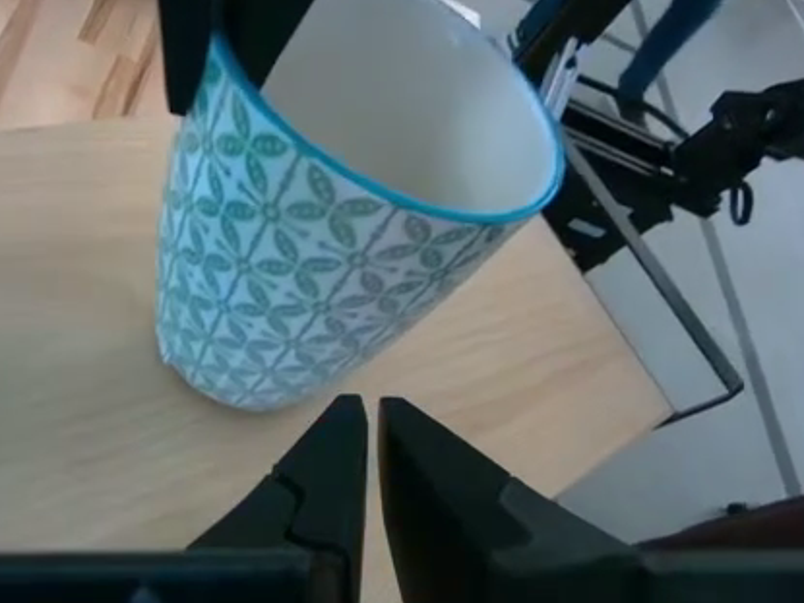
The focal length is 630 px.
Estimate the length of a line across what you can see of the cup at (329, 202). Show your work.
Physical span ≈ 6.8 cm
Edge pixels: (206, 68), (428, 310)
Apparent span = √((428 - 206)² + (310 - 68)²) = 328 px
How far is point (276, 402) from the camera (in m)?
0.183
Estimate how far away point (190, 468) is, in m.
0.184
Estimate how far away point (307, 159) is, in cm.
11.1
